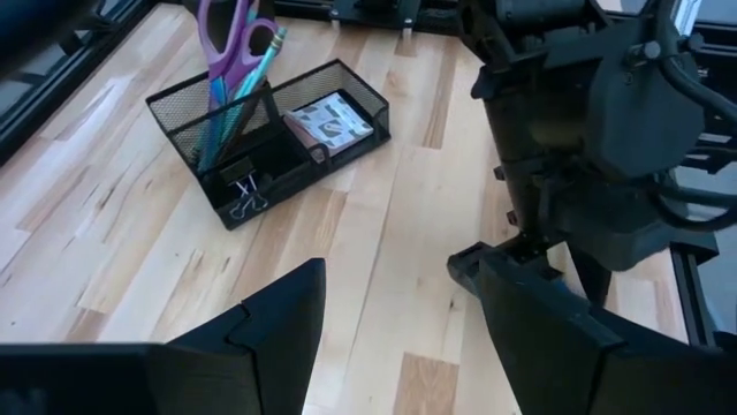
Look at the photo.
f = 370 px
Query: Of the teal pen at (256, 70) and the spot at (121, 151), which sits deeper in the scene?
Result: the spot at (121, 151)
Query: What distance is the white patterned packet at (331, 121) from the camera at in inches?
Result: roughly 17.0 inches
Query: Which one is farther, camera-wise: the spot at (55, 236) or the spot at (529, 256)?
Result: the spot at (55, 236)
Query: The spot at (197, 114): less than 30 inches from camera? Reply YES or NO.
Result: YES
Query: The spot at (390, 211) is how far from the camera in inches?
Result: roughly 15.2 inches
